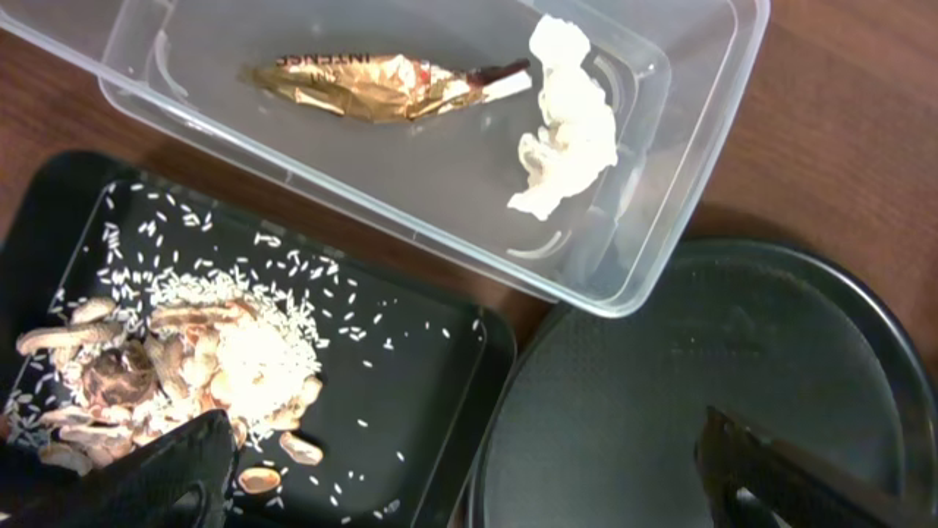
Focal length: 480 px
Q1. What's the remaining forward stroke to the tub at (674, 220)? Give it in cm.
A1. About 14 cm.

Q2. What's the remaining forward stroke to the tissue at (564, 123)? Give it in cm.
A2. About 21 cm.

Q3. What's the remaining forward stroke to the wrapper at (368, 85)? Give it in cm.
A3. About 23 cm.

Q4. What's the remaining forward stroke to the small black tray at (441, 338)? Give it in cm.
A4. About 19 cm.

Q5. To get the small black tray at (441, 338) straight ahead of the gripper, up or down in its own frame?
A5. Move the gripper down.

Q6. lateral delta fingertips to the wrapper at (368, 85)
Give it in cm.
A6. Close to 6 cm to the left.

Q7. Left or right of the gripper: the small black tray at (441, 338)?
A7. left

